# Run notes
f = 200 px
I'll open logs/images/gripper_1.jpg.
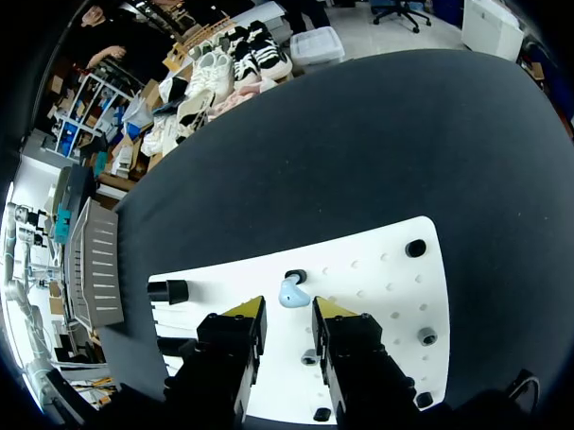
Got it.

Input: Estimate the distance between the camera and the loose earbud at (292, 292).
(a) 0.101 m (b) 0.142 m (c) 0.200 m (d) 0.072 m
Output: (a) 0.101 m
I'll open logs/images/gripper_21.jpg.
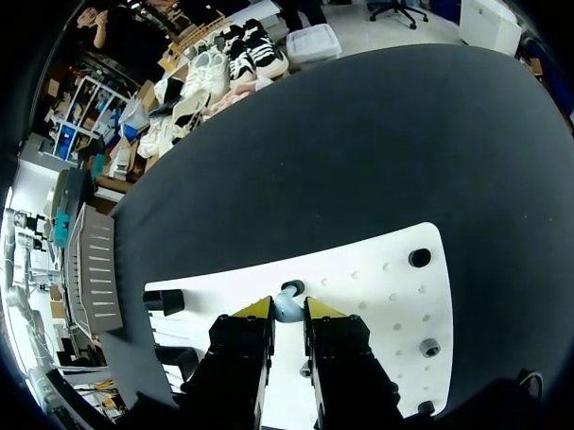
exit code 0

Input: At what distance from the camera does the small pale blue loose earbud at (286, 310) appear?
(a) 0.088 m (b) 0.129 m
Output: (a) 0.088 m
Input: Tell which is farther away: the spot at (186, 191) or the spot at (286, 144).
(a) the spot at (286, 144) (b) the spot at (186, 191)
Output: (b) the spot at (186, 191)
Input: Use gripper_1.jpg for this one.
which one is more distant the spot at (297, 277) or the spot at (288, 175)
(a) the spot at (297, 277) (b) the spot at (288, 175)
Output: (b) the spot at (288, 175)
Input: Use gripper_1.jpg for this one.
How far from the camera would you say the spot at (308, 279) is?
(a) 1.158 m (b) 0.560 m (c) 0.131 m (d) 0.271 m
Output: (c) 0.131 m
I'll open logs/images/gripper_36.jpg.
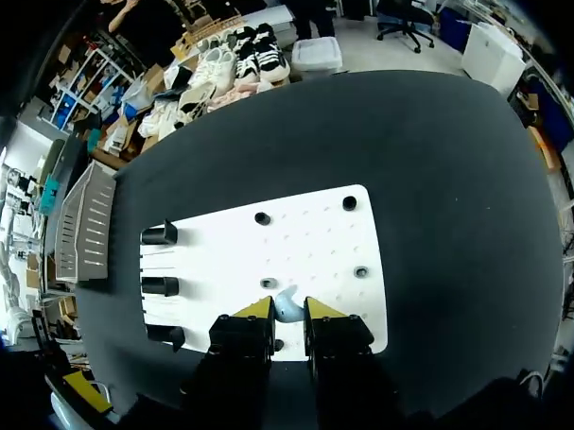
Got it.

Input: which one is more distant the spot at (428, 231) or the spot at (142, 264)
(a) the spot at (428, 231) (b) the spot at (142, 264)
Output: (b) the spot at (142, 264)
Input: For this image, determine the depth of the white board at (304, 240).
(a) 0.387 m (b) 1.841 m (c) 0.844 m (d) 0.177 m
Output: (d) 0.177 m
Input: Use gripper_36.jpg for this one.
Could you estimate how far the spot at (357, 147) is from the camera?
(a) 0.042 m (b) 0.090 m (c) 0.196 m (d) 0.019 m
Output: (c) 0.196 m
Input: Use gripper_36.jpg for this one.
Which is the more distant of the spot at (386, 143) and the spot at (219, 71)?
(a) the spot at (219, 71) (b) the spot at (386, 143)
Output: (a) the spot at (219, 71)
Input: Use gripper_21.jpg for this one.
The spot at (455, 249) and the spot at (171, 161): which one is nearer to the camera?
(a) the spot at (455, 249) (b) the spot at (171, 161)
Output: (a) the spot at (455, 249)
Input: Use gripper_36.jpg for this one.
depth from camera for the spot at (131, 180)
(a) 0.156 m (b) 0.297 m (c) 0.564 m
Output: (b) 0.297 m
